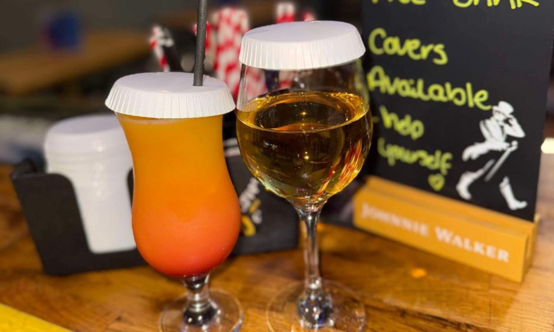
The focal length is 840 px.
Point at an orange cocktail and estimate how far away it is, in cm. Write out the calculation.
Location: (181, 193)
Edges: (168, 119), (196, 274)
Size in the image = sqrt((196 - 168)**2 + (274 - 119)**2) = 158 px
Actual size ~ 10.5 cm
Distance from the camera = focal length * actual size / size in the image = 840 * 10.5 / 158 = 55.8 cm
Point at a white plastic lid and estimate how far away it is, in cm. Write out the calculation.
Location: (169, 96)
Edges: (109, 95), (231, 98)
Size in the image = sqrt((231 - 109)**2 + (98 - 95)**2) = 122 px
Actual size ~ 7.7 cm
Distance from the camera = focal length * actual size / size in the image = 840 * 7.7 / 122 = 53.0 cm
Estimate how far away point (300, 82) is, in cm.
62.7
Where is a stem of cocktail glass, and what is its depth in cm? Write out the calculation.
Location: (313, 281)
Edges: (309, 205), (316, 328)
Size in the image = sqrt((316 - 309)**2 + (328 - 205)**2) = 123 px
Actual size ~ 8.8 cm
Distance from the camera = focal length * actual size / size in the image = 840 * 8.8 / 123 = 60.1 cm
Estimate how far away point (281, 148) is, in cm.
52.7
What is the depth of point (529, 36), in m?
0.567
